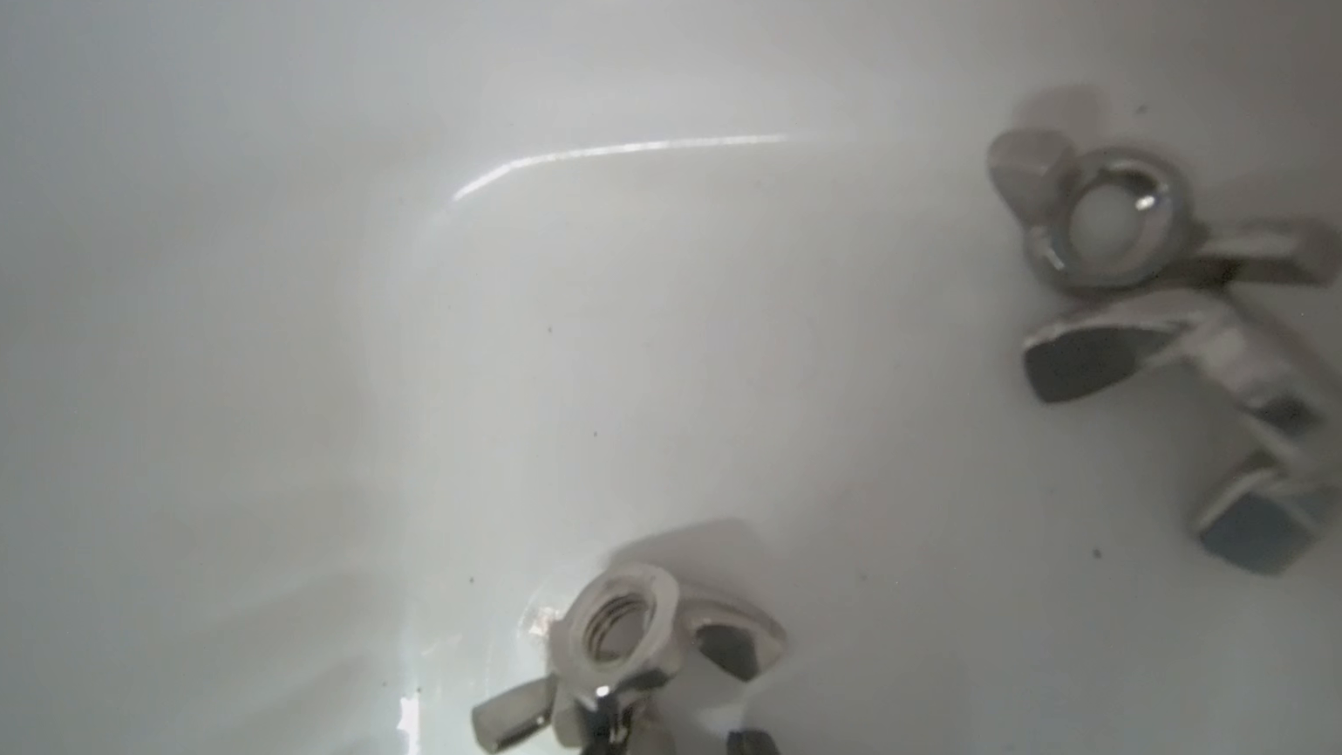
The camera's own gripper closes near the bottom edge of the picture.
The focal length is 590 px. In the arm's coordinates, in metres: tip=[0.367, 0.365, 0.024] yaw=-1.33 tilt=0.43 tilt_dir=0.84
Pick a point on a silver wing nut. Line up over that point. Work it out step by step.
Silver wing nut: at (618, 655)
Going straight down, the gripper lands at: (638, 752)
Error right in the image ~ -0.004 m
Error up in the image ~ 0.013 m
Image right, in the arm's axes = (cos(yaw), sin(yaw)) = (cos(-1.33), sin(-1.33)) = (0.238, -0.971)
Image up, in the arm's axes = (-sin(yaw), cos(yaw)) = (0.971, 0.238)
Move = error right * image right + error up * image up = -0.004 * (0.238, -0.971) + 0.013 * (0.971, 0.238) = (0.012, 0.007) m
Goal = tip + move = (0.367, 0.365) + (0.012, 0.007) = (0.379, 0.372) m
Distance to move = sqrt(0.012**2 + 0.007**2) = 0.014 m
Lined up before moving (within 0.02 m)? 0.014 < 0.02, so yes
